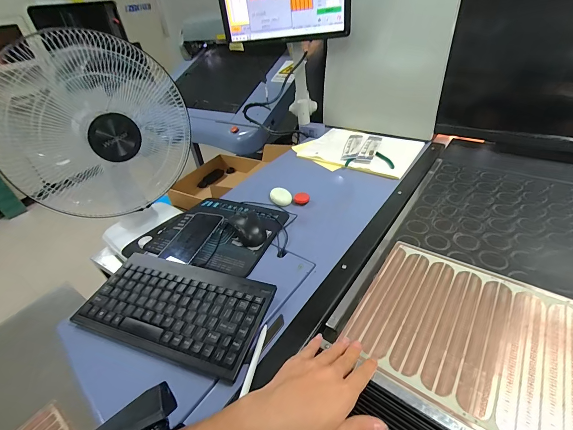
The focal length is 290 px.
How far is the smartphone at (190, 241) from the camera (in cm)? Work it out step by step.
Edges: (213, 214), (171, 260)
Physical size across the line of sight ≈ 13.0 cm
Size in pixels = sqrt((213 - 171)^2 + (260 - 214)^2) = 62 px
Depth = focal length * physical size / size in pixels = 290 * 13.0 / 62 = 60.8 cm
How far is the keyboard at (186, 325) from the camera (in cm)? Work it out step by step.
Edges: (105, 281), (254, 338)
Physical size across the line of sight ≈ 25.1 cm
Size in pixels = sqrt((254 - 105)^2 + (338 - 281)^2) = 160 px
Depth = focal length * physical size / size in pixels = 290 * 25.1 / 160 = 45.5 cm
